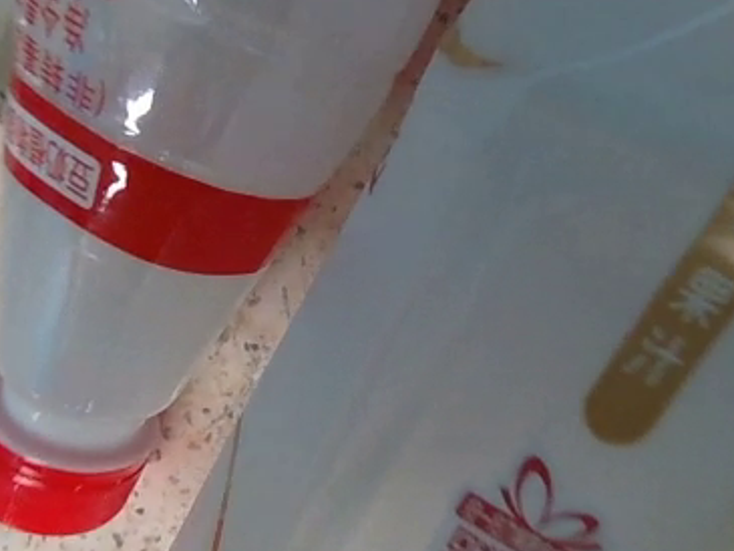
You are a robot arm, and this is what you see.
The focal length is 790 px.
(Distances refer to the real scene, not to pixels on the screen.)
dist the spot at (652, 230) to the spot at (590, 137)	1.0 centimetres.
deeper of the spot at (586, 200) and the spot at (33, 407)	The spot at (33, 407).
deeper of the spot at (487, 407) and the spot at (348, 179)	The spot at (348, 179).
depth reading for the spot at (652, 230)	6.5 centimetres.
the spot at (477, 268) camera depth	7.4 centimetres.
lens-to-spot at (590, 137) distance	6.8 centimetres.
